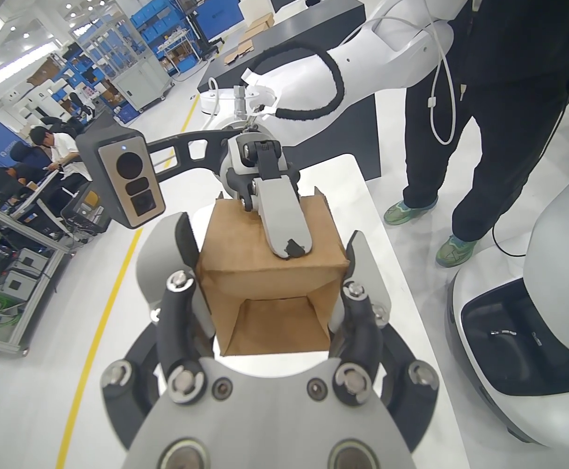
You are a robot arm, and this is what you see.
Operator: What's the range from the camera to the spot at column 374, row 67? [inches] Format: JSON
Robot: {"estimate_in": 12.0}
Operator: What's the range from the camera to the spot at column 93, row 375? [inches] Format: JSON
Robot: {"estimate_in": 55.4}
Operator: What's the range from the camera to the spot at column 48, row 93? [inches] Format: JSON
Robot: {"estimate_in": 110.9}
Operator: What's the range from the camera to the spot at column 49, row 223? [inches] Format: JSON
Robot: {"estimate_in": 90.3}
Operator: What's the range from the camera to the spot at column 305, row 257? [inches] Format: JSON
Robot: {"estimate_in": 4.2}
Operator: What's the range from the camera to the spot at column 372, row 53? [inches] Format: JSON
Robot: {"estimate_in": 11.7}
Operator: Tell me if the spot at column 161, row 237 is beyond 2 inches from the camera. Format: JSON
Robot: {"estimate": true}
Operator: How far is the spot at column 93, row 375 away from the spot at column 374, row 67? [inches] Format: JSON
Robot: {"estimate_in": 86.5}
